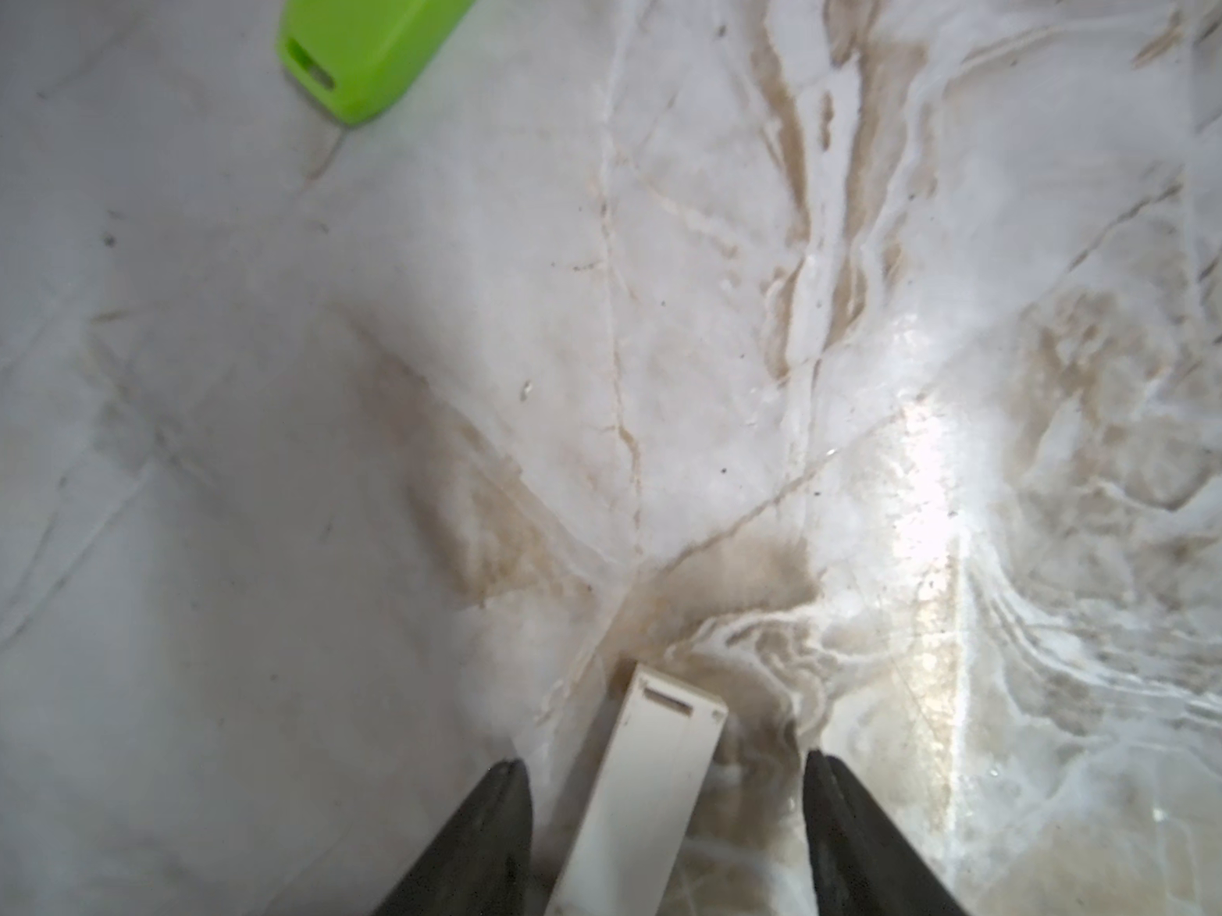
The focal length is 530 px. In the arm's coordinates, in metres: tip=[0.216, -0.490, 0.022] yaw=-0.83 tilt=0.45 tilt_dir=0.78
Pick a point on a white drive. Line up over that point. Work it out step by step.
White drive: pixel (641, 802)
Spot straight below the gripper: (672, 761)
Error right in the image ≈ -0.007 m
Error up in the image ≈ -0.007 m
Image right, in the arm's axes = (cos(yaw), sin(yaw)) = (cos(-0.83), sin(-0.83)) = (0.675, -0.738)
Image up, in the arm's axes = (-sin(yaw), cos(yaw)) = (0.738, 0.675)
Move = error right × image right + error up × image up = -0.007 × (0.675, -0.738) + (-0.007) × (0.738, 0.675) = (-0.010, 0.000) m
New position = tip + move = (0.216, -0.490) + (-0.010, 0.000) = (0.206, -0.490) m
Distance to move = √((-0.010)² + 0.000²) = 0.010 m
Lined up before the move (within 0.02 m)? 0.010 < 0.02, so yes
